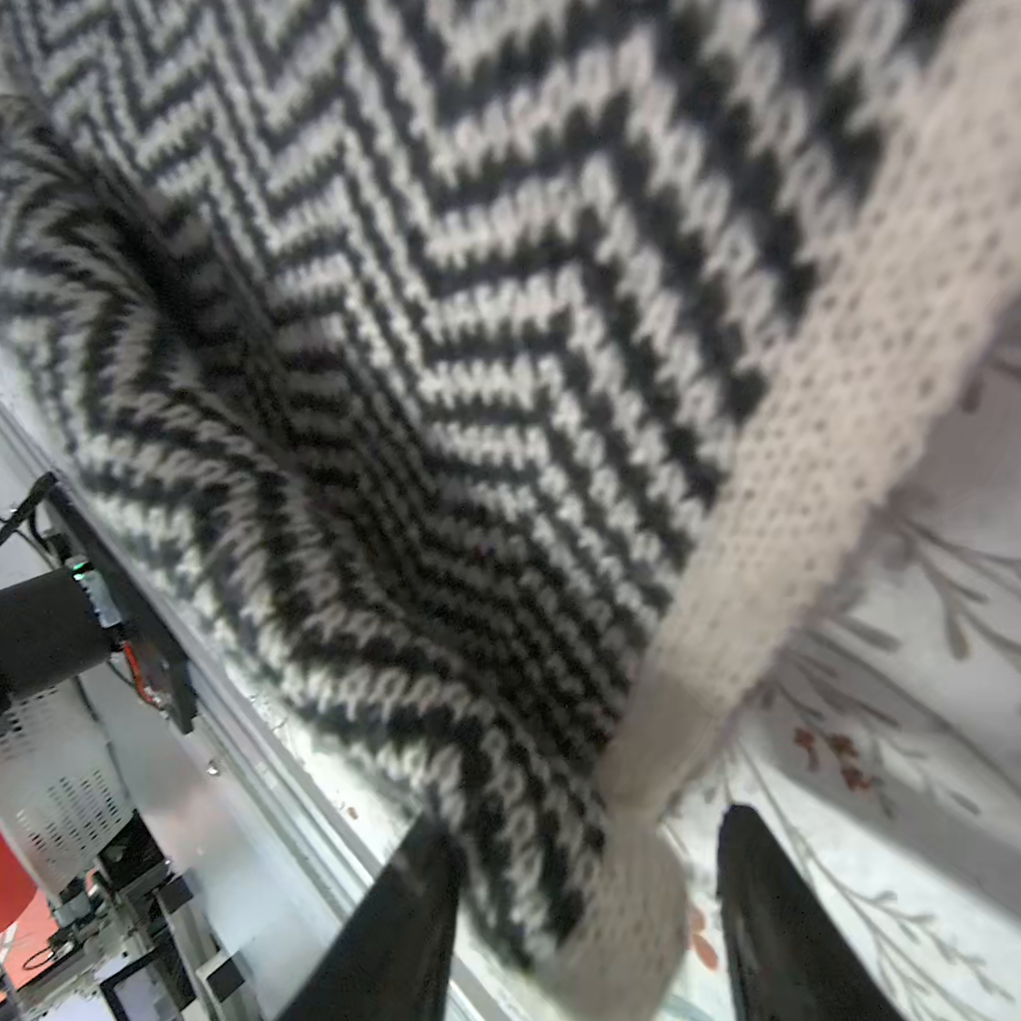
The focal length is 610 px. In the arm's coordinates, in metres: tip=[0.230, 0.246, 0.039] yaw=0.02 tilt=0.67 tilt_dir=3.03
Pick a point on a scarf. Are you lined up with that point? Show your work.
Scarf: at (431, 289)
Going straight down, the gripper lands at: (594, 843)
Gap right in the picture ≈ -0.028 m
Gap up in the picture ≈ 0.076 m
Picture right, in the arm's axes = (cos(yaw), sin(yaw)) = (cos(0.02), sin(0.02)) = (1.000, 0.020)
Picture up, in the arm's axes = (-sin(yaw), cos(yaw)) = (-0.020, 1.000)
Move = gap right × picture right + gap up × picture up = -0.028 × (1.000, 0.020) + 0.076 × (-0.020, 1.000) = (-0.030, 0.075) m
Goal = tip + move = (0.230, 0.246) + (-0.030, 0.075) = (0.200, 0.321) m
Length of the move = √((-0.030)² + 0.075²) = 0.081 m
Lined up (within 0.02 m)? 0.081 ≥ 0.02, so no
